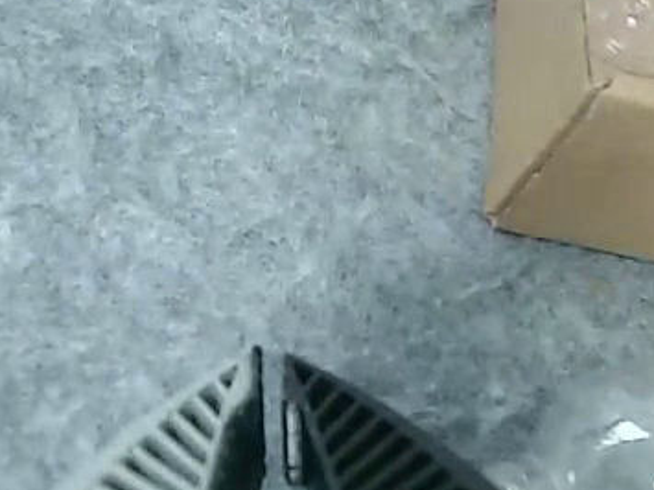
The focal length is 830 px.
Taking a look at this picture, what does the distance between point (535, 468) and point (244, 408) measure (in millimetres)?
61

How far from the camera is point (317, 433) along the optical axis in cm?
11.8

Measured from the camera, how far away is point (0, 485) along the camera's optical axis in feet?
0.492

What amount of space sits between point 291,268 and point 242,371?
0.045 meters

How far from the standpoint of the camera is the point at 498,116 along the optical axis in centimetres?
19.5

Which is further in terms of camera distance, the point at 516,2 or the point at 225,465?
the point at 516,2

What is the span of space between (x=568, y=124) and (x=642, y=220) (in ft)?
0.120

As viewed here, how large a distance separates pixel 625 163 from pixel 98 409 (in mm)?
111

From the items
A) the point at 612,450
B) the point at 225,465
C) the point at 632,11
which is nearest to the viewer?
the point at 225,465

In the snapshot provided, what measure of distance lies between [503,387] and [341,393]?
0.054m

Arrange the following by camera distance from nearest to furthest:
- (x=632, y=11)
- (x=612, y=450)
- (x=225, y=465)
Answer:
1. (x=225, y=465)
2. (x=612, y=450)
3. (x=632, y=11)

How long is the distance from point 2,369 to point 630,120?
0.125 meters

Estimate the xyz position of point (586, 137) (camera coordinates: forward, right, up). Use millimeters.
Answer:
(154, 48, 20)

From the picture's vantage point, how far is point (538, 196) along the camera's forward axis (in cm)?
17.4

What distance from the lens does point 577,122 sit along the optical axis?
0.150 meters

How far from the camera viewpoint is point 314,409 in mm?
128

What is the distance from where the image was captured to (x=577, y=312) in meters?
0.180

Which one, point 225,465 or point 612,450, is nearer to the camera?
point 225,465

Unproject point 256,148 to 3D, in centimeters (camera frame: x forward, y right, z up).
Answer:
(18.7, -1.6, 2.1)

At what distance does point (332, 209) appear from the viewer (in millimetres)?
182

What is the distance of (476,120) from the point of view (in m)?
0.200

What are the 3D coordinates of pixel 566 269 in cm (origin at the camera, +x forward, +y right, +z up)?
(18.5, 5.4, -0.6)

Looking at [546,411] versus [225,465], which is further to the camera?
[546,411]
